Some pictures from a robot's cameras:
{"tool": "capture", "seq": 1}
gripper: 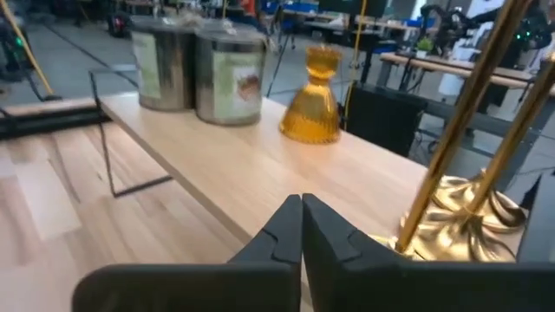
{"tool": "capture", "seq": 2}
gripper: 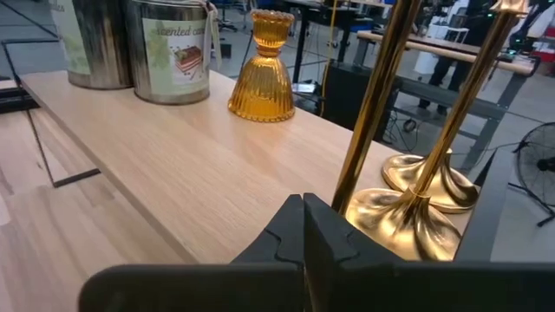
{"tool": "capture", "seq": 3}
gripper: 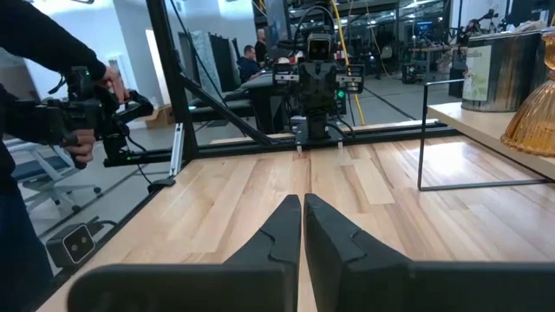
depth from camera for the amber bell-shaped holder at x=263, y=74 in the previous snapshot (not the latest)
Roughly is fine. 267 mm.
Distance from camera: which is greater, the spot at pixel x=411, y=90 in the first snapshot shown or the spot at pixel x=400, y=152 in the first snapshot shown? The spot at pixel x=411, y=90 in the first snapshot shown.
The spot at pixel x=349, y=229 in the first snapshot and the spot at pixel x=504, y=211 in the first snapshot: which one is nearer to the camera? The spot at pixel x=349, y=229 in the first snapshot.
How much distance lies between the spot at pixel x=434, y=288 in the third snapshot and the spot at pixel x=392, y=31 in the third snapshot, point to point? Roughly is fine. 5471 mm.
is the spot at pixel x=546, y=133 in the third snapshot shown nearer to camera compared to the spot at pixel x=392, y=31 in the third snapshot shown Yes.
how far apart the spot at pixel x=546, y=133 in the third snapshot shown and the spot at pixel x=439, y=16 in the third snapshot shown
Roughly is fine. 5372 mm.
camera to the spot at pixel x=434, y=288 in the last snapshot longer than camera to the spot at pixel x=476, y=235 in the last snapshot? No.
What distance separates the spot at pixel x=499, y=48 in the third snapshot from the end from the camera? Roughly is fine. 90 mm.
